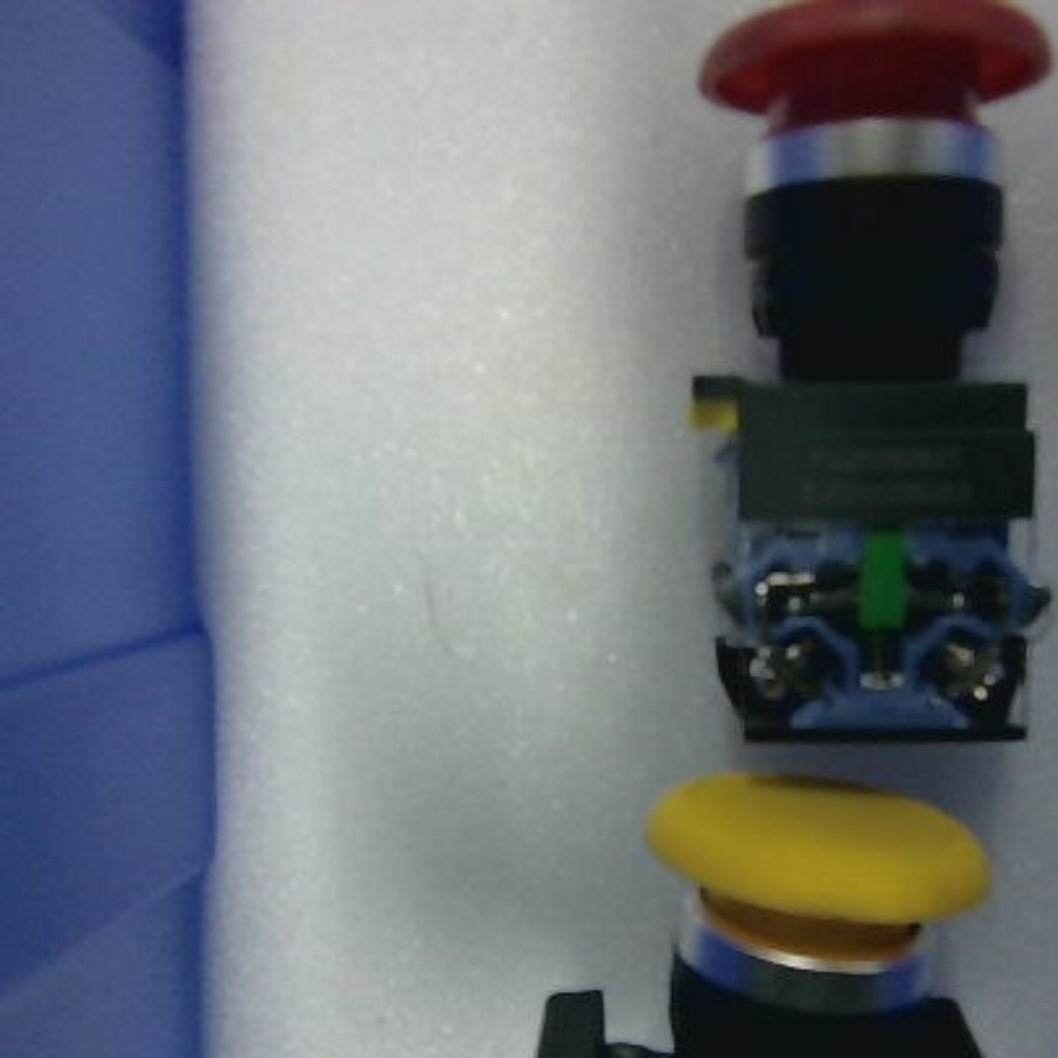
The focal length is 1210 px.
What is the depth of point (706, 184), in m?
0.16
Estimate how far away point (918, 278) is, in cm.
13.0
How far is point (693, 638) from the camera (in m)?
0.17
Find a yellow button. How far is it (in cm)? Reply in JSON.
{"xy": [777, 842], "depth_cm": 14.5}
